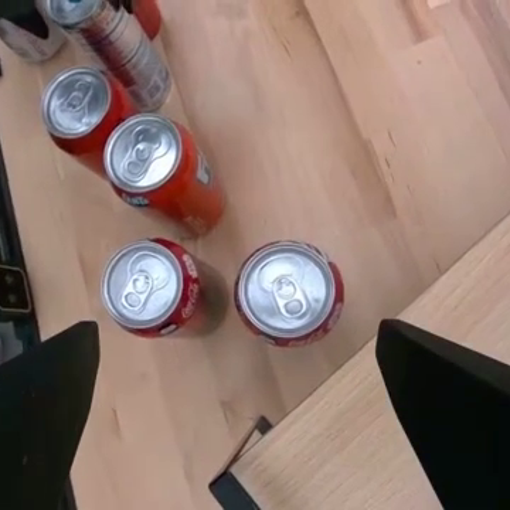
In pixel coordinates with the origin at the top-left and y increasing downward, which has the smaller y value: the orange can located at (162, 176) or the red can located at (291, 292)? The orange can
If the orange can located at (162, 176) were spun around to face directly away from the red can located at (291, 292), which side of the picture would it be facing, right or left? Left
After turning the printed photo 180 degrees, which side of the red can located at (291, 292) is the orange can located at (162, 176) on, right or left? Right
